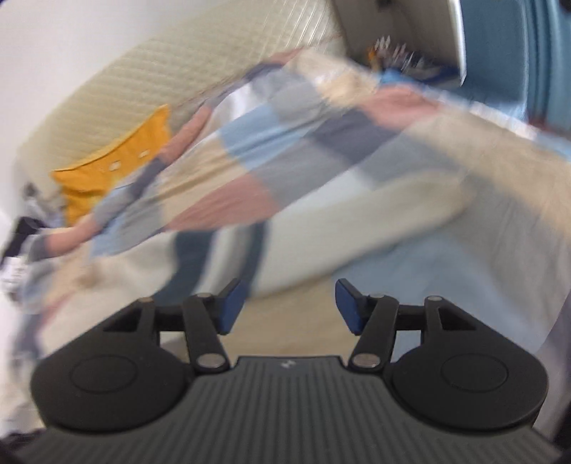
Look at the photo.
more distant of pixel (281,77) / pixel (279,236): Pixel (281,77).
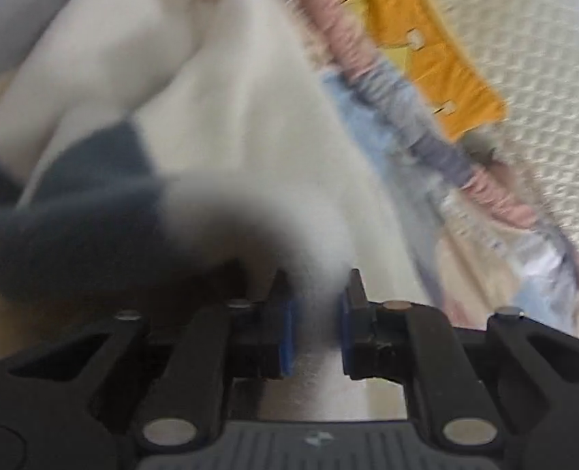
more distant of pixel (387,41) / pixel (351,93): Pixel (387,41).
